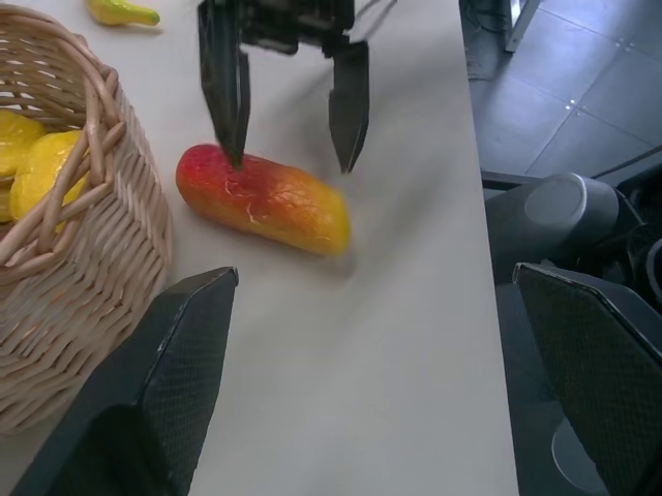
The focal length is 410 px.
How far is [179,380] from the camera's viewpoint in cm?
6.5

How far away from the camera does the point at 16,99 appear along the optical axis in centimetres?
25.7

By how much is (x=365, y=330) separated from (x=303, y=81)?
8.36 inches

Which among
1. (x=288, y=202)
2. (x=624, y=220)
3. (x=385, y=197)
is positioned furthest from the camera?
(x=624, y=220)

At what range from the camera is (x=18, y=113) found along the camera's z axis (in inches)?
10.35

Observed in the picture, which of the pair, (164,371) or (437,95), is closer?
(164,371)

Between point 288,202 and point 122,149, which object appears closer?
point 122,149

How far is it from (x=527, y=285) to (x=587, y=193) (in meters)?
0.363

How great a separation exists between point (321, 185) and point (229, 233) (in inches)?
2.81

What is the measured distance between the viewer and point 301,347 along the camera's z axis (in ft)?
0.753

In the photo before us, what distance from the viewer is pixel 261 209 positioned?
231 millimetres

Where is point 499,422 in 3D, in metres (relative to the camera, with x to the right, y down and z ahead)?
(0.090, 0.091, 0.216)

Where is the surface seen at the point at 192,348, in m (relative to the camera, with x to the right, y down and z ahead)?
(-0.024, 0.017, 0.071)

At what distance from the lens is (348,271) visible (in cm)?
25.4

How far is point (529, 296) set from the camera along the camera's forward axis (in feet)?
0.313

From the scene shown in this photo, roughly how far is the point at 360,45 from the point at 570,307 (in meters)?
0.198

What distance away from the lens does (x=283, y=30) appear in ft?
0.695

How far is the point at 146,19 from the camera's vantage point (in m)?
0.360

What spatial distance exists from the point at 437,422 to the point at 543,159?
1.232 metres

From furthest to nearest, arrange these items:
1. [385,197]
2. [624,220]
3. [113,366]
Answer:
[624,220], [385,197], [113,366]

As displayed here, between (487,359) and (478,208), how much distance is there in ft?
0.347

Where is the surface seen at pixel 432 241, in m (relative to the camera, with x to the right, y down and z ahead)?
(0.068, -0.006, 0.268)

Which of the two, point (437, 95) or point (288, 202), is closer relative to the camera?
point (288, 202)
